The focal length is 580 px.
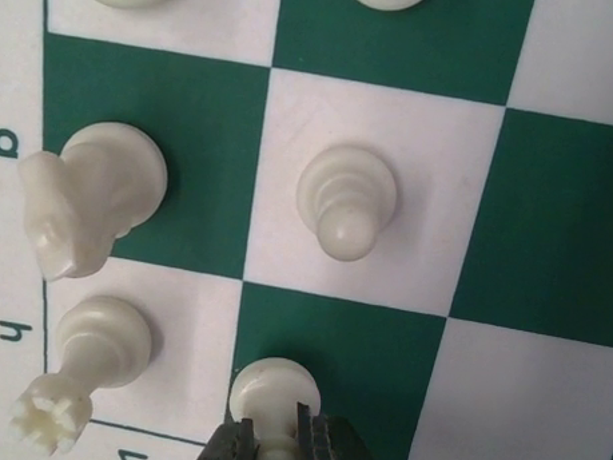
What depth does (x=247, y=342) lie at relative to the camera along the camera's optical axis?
0.350 ft

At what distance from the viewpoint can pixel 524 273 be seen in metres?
0.100

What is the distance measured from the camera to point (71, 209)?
73 mm

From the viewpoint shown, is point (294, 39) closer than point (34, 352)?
Yes

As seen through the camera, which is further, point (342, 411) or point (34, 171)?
point (342, 411)

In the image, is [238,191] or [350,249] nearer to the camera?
[350,249]

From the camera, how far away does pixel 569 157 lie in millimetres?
93

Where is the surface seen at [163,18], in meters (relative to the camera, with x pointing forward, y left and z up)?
(0.090, 0.023, 0.033)

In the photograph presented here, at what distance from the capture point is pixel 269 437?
9.3 cm

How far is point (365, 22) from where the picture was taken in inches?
3.48

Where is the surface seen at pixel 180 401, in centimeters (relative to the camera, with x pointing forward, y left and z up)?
(11.2, 2.5, -3.4)

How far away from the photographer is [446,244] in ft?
0.324

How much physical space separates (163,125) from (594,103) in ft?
0.223

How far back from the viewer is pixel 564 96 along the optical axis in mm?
90

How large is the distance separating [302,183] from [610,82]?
0.049 m

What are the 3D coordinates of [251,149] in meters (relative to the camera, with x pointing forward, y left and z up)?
(0.095, 0.009, 0.013)

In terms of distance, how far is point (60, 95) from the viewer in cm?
9.4

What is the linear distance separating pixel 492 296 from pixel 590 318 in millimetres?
18

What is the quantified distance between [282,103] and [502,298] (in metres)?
0.051

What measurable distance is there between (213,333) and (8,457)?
57 mm

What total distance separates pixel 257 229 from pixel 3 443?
0.246 feet
